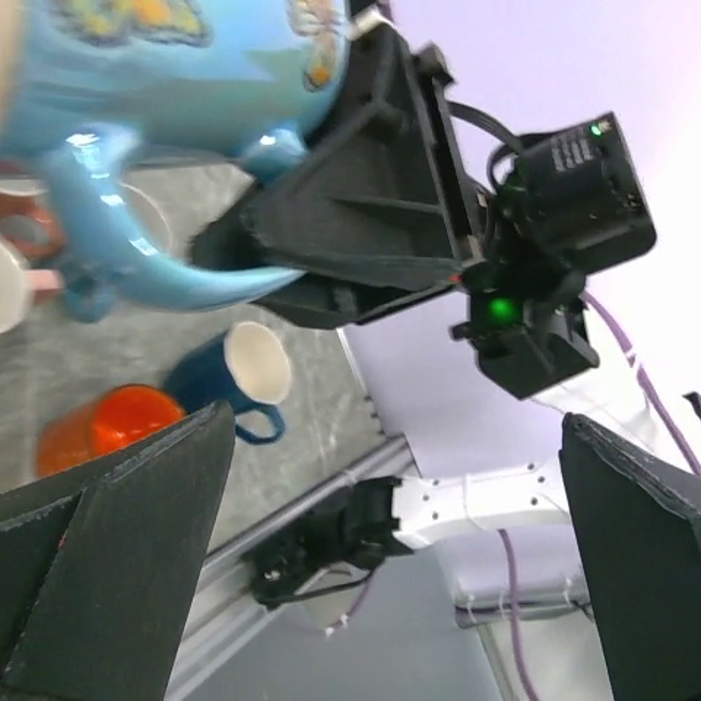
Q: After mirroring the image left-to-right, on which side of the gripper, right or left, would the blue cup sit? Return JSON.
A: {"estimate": "right"}
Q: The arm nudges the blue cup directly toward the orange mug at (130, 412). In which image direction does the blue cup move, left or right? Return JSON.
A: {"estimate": "left"}
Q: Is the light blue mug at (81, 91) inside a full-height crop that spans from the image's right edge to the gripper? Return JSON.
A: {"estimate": "no"}
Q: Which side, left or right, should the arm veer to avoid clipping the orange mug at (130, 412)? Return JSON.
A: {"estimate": "right"}
